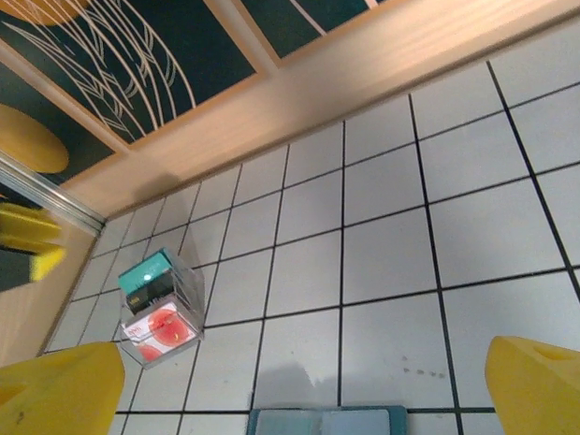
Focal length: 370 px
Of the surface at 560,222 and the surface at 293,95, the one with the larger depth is the surface at 293,95.
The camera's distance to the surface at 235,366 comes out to 41.4 centimetres.
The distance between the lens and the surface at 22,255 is 34.8 centimetres.
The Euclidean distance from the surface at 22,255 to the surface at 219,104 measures 37.0 centimetres.
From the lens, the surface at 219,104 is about 61.0 centimetres away.
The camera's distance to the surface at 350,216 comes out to 44.4 centimetres.
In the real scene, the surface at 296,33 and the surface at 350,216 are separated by 26.5 centimetres, point to point.
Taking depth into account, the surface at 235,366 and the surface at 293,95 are 40.0 centimetres apart.
